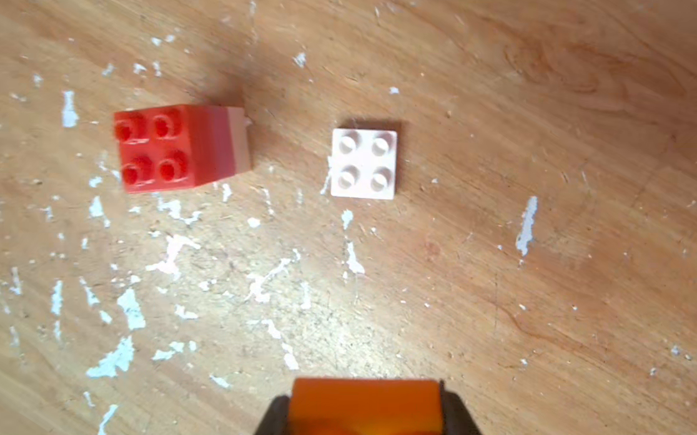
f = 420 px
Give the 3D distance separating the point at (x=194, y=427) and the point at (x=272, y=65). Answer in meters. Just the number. 0.201
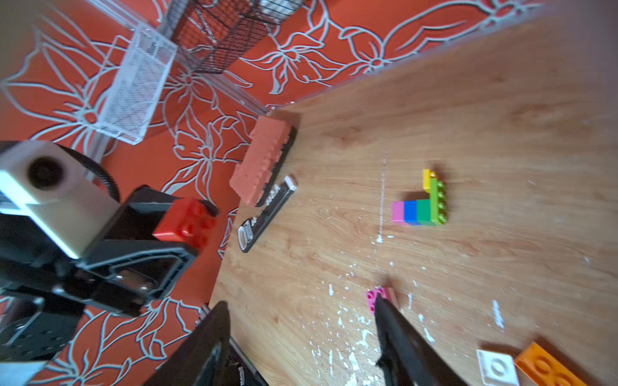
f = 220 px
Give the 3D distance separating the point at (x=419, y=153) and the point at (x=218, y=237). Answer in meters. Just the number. 0.718
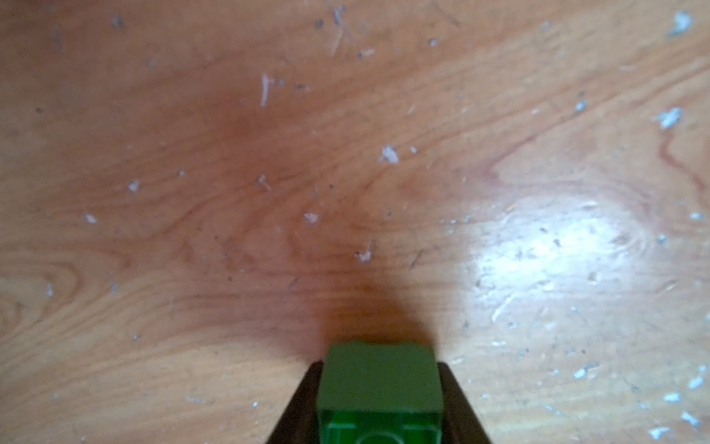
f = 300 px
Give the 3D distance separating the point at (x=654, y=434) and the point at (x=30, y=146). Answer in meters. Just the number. 0.211
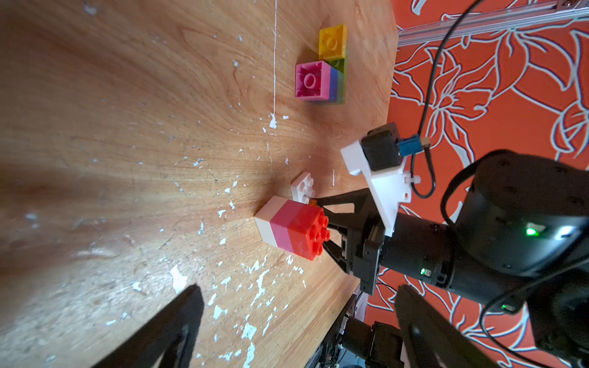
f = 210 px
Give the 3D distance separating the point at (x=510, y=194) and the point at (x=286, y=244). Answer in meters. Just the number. 0.164
